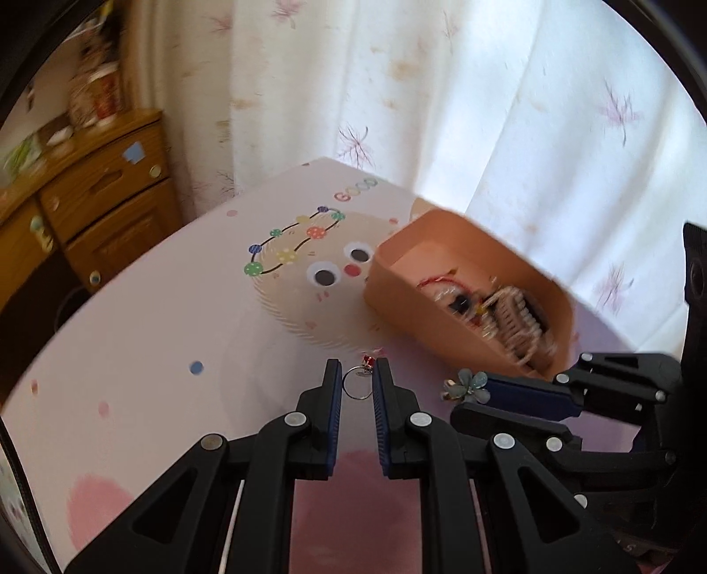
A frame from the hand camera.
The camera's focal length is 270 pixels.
Input: For this image, determine the depth of pixel x=138, y=321.
Output: Looks like 17.5 cm.
Input: What is the depth value of pixel x=293, y=78?
Output: I'd say 29.7 cm.
Input: What's the depth to pixel x=377, y=105?
Output: About 28.3 cm.
